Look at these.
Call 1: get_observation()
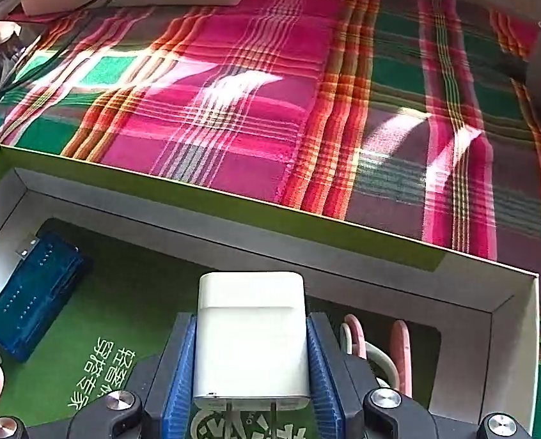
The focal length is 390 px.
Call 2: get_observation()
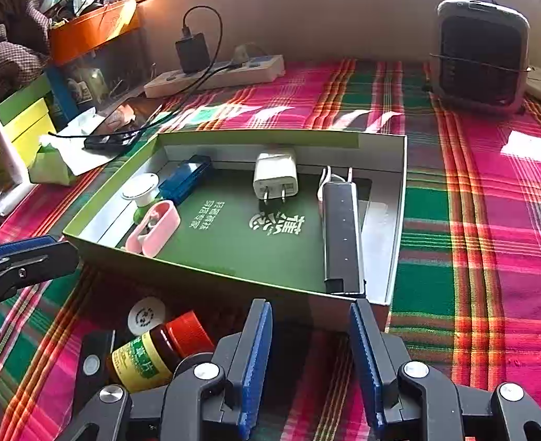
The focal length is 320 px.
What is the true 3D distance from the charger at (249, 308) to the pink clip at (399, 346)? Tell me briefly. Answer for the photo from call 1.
About 0.054 metres apart.
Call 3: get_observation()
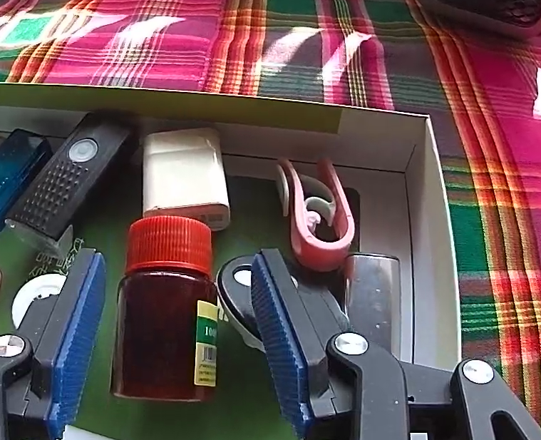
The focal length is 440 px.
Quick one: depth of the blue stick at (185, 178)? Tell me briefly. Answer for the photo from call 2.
The depth is 0.273 metres.
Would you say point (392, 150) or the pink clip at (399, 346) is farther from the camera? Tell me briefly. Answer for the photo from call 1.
Point (392, 150) is the more distant one.
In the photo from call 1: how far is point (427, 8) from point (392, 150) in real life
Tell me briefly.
They're about 0.210 metres apart.
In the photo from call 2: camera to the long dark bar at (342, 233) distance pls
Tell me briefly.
The depth is 0.183 metres.
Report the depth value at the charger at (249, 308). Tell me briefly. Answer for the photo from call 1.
I'd say 0.113 metres.
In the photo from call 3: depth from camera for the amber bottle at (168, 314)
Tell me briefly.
The camera is 0.122 metres from the amber bottle at (168, 314).
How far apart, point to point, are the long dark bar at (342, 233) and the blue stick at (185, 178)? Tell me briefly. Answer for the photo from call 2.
~0.153 metres
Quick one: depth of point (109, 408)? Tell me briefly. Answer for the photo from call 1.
Looks like 0.073 metres.
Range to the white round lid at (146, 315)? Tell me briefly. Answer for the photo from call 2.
Approximately 0.173 metres.
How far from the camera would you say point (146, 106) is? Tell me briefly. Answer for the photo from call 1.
It's 0.219 metres away.
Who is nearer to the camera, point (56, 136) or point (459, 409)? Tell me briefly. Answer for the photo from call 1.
The closer one is point (459, 409).
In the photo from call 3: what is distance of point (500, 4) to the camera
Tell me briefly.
Point (500, 4) sits about 0.260 metres away.
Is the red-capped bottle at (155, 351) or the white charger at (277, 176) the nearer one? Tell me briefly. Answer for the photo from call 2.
It's the red-capped bottle.
